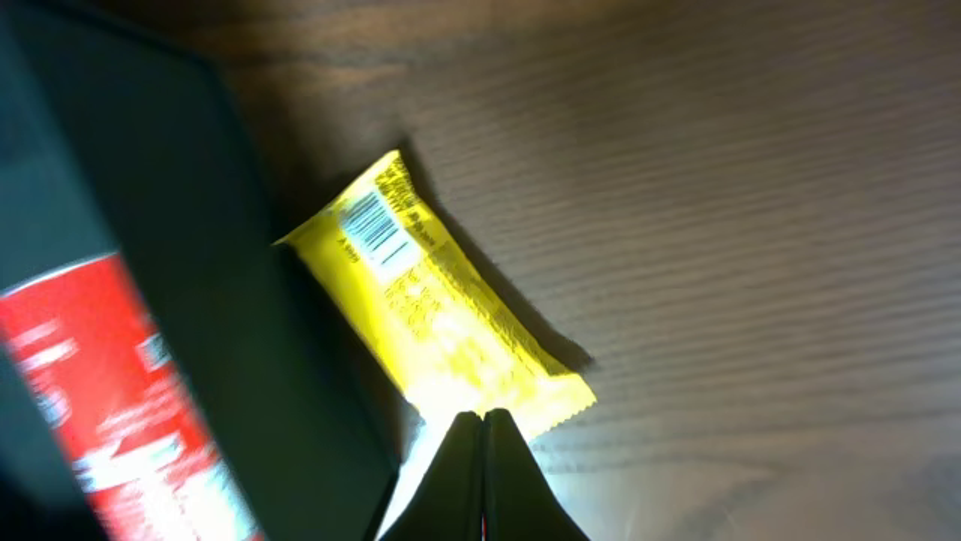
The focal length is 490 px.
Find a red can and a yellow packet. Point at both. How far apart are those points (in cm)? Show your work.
Red can: at (84, 340), depth ≈ 12.1 cm
Yellow packet: at (466, 361), depth ≈ 17.5 cm
Difference across the image ≈ 9.6 cm
Depth difference = 17.5 − 12.1 = 5.4 cm
Distance = √(difference across the image² + depth difference²) = √(9.6² + 5.4²) = 11.0 cm
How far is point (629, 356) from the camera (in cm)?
18.7
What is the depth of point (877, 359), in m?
0.18
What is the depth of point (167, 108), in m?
0.15
